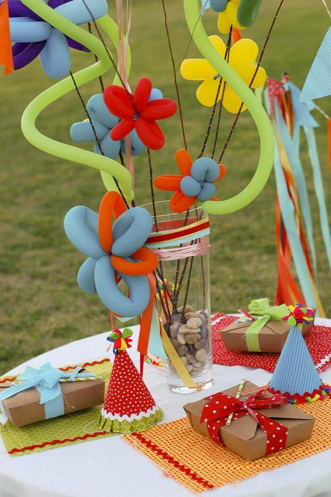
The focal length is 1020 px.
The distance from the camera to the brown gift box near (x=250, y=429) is 150 centimeters.
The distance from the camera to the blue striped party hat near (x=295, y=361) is 166 centimeters.
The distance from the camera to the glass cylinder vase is 171 centimeters.
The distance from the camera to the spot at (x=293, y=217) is 256 centimeters.
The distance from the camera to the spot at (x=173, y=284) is 172 centimeters.
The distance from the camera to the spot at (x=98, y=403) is 168 centimeters.
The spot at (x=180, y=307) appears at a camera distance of 172 centimeters.
